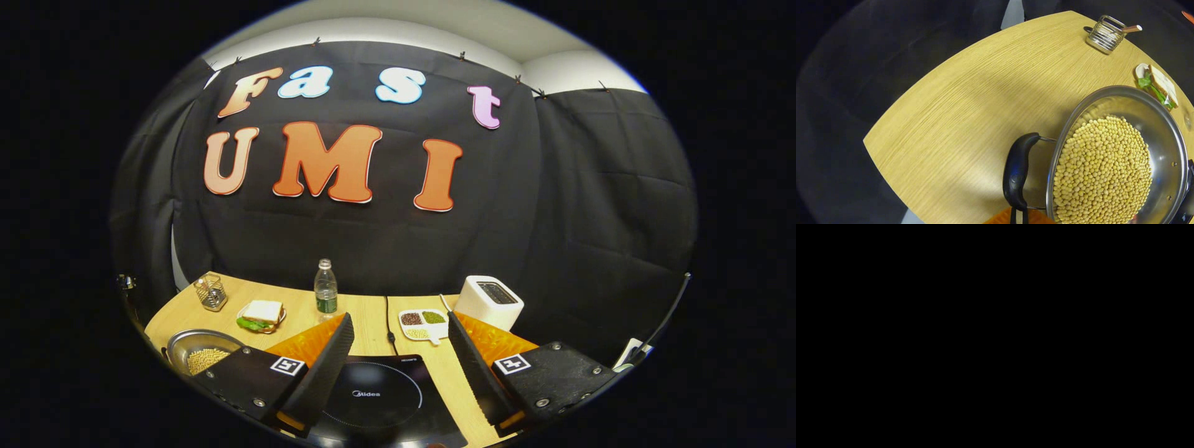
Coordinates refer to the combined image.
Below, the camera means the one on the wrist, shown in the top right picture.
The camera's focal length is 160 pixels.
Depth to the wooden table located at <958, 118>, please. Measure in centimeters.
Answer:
21.4
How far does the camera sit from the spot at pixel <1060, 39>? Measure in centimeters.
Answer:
30.8
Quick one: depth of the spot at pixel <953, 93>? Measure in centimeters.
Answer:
23.4
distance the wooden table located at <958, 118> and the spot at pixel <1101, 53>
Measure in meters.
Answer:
0.361
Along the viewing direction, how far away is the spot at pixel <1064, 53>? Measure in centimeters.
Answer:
28.1
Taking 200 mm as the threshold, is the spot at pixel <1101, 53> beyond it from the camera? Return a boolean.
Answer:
True
